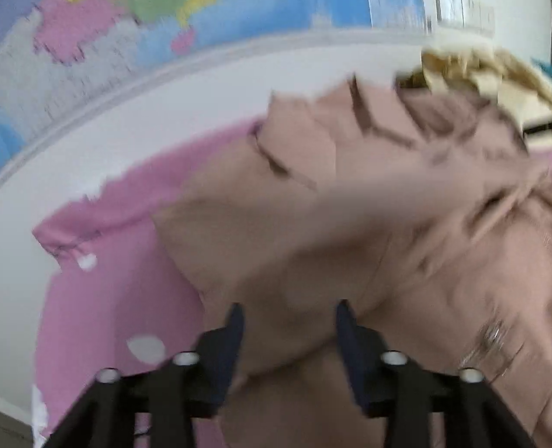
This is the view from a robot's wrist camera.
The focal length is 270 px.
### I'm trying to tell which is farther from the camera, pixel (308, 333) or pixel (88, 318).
pixel (88, 318)

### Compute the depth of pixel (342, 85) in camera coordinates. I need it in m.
0.353

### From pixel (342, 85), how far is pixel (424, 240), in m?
0.293

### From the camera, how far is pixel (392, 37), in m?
0.334

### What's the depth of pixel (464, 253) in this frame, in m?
0.156

